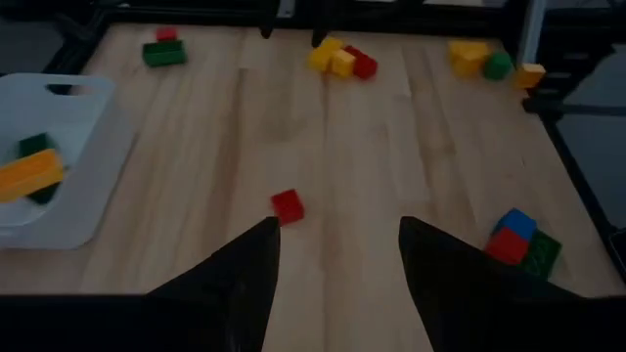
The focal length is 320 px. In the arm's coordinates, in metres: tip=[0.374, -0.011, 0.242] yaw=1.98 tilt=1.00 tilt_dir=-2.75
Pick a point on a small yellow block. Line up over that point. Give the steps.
Small yellow block: at (33, 172)
Spot straight below the gripper: (317, 351)
Offset right in the image ≈ -0.304 m
Offset up in the image ≈ 0.154 m
Image right, in the arm's axes = (cos(yaw), sin(yaw)) = (cos(1.98), sin(1.98)) = (-0.398, 0.917)
Image up, in the arm's axes = (-sin(yaw), cos(yaw)) = (-0.917, -0.398)
Move = offset right · image right + offset up · image up = -0.304 · (-0.398, 0.917) + 0.154 · (-0.917, -0.398) = (-0.020, -0.340) m
Goal = tip + move = (0.374, -0.011) + (-0.020, -0.340) = (0.354, -0.351) m
Length of the move = √((-0.020)² + (-0.340)²) = 0.341 m
Lined up to begin with (within 0.02 m)? 0.341 ≥ 0.02, so no
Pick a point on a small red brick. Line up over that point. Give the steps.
Small red brick: at (507, 245)
Spot straight below the gripper: (317, 351)
Offset right in the image ≈ 0.202 m
Offset up in the image ≈ 0.097 m
Image right, in the arm's axes = (cos(yaw), sin(yaw)) = (cos(1.98), sin(1.98)) = (-0.398, 0.917)
Image up, in the arm's axes = (-sin(yaw), cos(yaw)) = (-0.917, -0.398)
Move = offset right · image right + offset up · image up = 0.202 · (-0.398, 0.917) + 0.097 · (-0.917, -0.398) = (-0.169, 0.147) m
Goal = tip + move = (0.374, -0.011) + (-0.169, 0.147) = (0.205, 0.136) m
Length of the move = √((-0.169)² + 0.147²) = 0.224 m
Lined up to begin with (within 0.02 m)? 0.224 ≥ 0.02, so no
